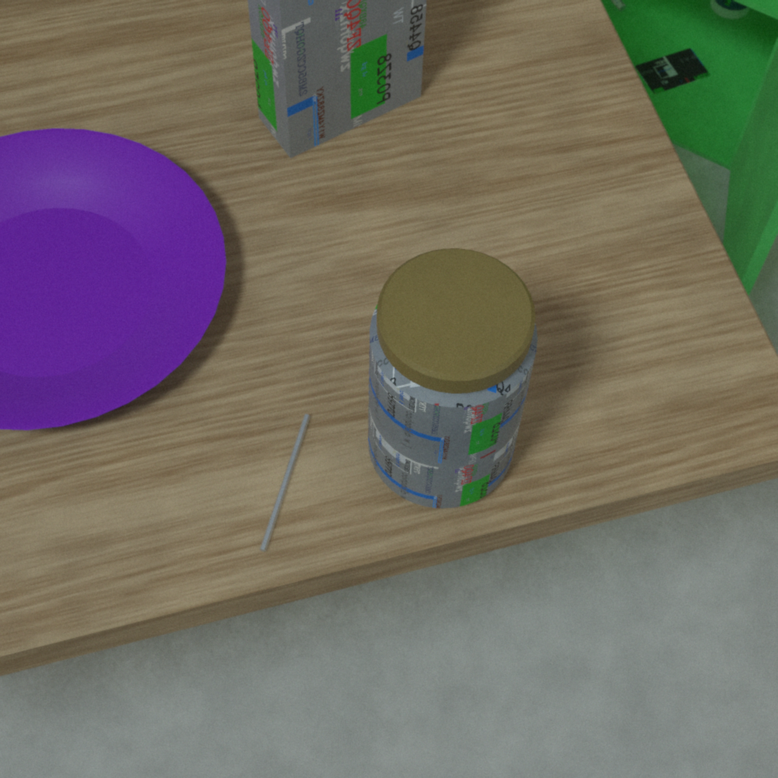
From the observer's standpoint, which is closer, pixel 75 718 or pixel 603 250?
pixel 603 250

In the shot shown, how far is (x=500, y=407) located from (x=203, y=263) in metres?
0.222

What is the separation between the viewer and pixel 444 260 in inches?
23.42

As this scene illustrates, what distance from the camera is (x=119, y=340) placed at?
0.721 metres

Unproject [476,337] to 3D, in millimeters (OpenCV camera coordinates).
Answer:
(39, -23, 575)

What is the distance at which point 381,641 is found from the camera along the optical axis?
1.332 m

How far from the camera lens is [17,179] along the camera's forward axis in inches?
30.14

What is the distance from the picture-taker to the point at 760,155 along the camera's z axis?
4.713 ft

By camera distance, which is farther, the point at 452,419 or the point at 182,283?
the point at 182,283

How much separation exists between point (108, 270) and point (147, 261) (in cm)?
2.3

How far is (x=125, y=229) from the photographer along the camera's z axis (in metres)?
0.759

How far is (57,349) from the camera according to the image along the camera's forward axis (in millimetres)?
717

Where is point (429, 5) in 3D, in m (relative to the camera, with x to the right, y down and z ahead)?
(0.027, -0.254, 0.861)

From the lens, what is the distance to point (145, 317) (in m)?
0.729

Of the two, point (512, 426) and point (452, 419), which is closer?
point (452, 419)

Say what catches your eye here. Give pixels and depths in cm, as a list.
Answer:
- jar [449,376]: 56.5 cm

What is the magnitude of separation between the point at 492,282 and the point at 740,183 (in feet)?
3.419

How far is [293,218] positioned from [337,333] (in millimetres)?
85
